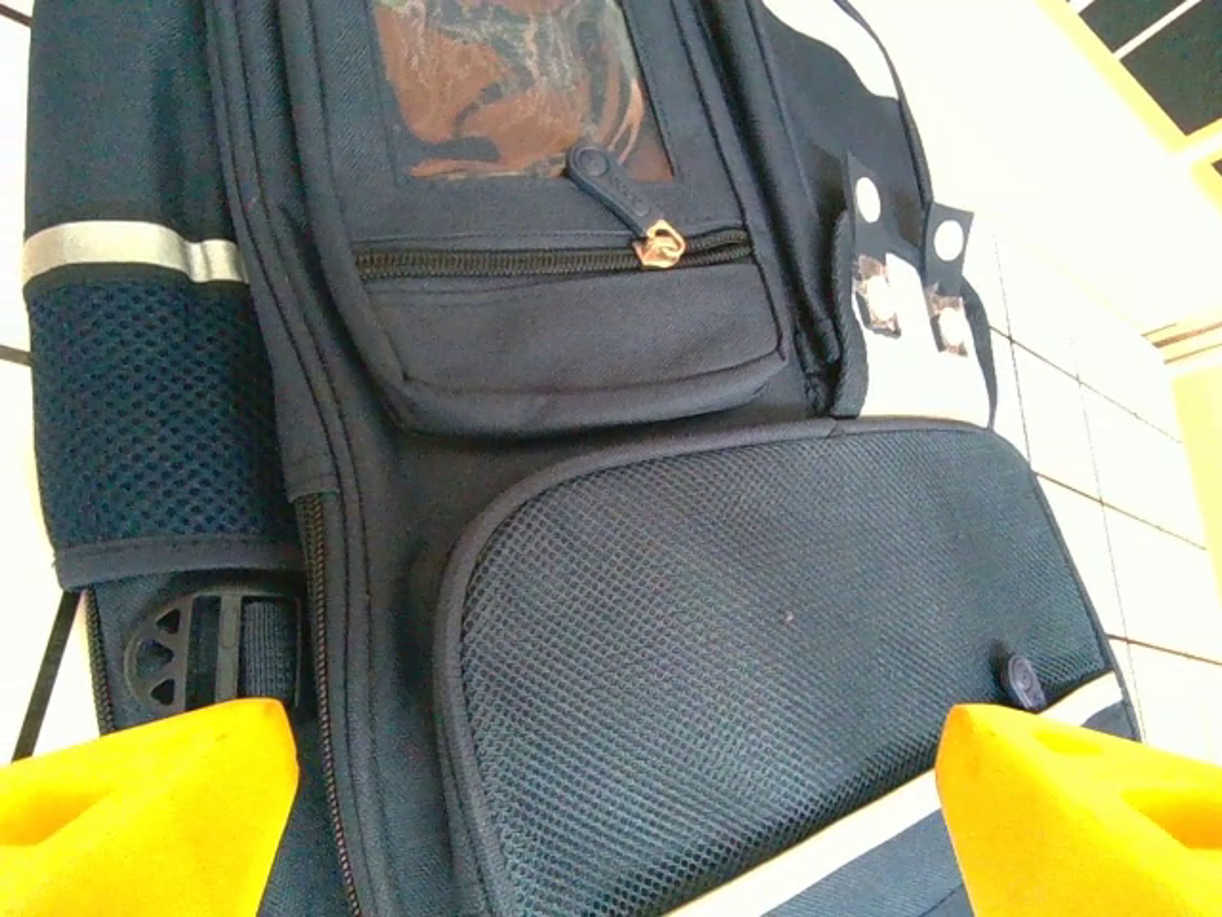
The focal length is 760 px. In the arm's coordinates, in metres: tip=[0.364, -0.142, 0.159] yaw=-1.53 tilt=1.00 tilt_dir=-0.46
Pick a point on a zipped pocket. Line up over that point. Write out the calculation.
Zipped pocket: pixel (554, 325)
Going straight down, the gripper lands at: (404, 742)
Offset right in the image ≈ 0.028 m
Offset up in the image ≈ 0.100 m
Image right, in the arm's axes = (cos(yaw), sin(yaw)) = (cos(-1.53), sin(-1.53)) = (0.041, -0.999)
Image up, in the arm's axes = (-sin(yaw), cos(yaw)) = (0.999, 0.041)
Move = offset right · image right + offset up · image up = 0.028 · (0.041, -0.999) + 0.100 · (0.999, 0.041) = (0.101, -0.024) m
Goal = tip + move = (0.364, -0.142) + (0.101, -0.024) = (0.465, -0.166) m
Distance to move = √(0.101² + (-0.024)²) = 0.104 m
Already lined up (within 0.02 m)? 0.104 ≥ 0.02, so no
